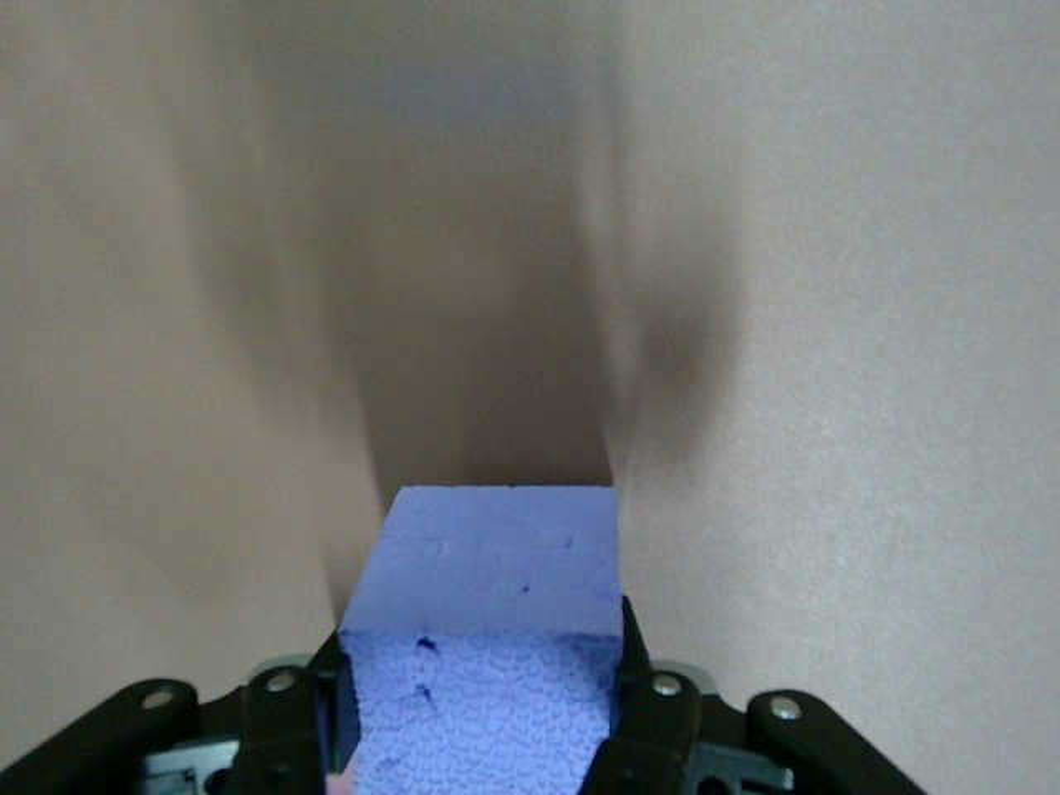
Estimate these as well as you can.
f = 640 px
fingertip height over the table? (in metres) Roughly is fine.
approx. 0.03 metres
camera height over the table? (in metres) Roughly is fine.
approx. 0.16 metres
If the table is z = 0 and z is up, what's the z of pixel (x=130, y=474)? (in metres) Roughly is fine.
approx. 0.00 metres
